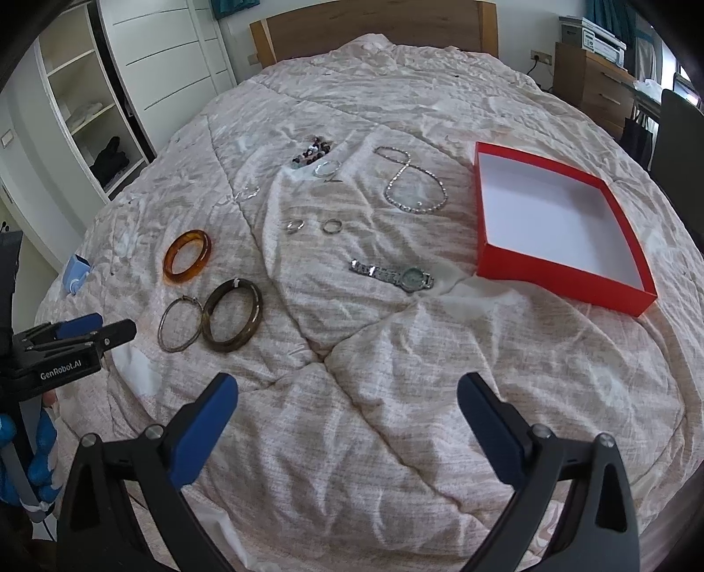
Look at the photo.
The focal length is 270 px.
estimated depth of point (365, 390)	6 inches
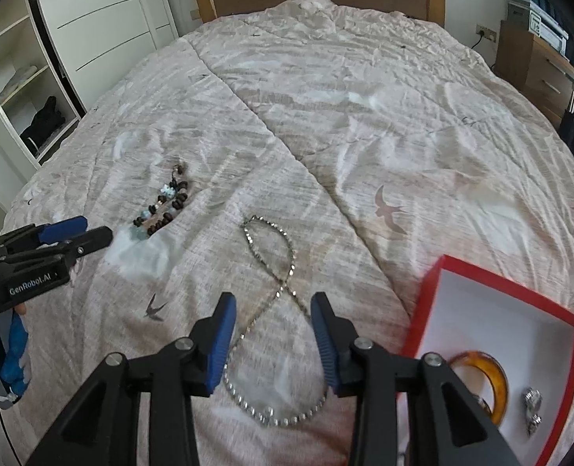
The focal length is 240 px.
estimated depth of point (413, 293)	6 inches
